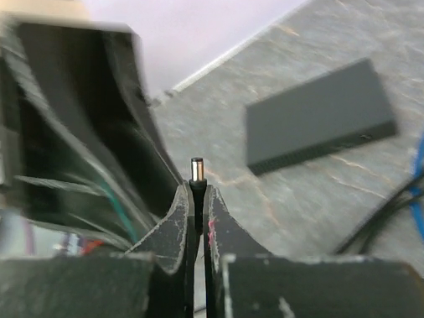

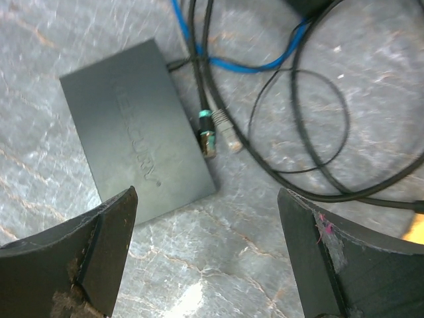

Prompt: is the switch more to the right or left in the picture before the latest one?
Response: Right.

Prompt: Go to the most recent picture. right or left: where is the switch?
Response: Left.

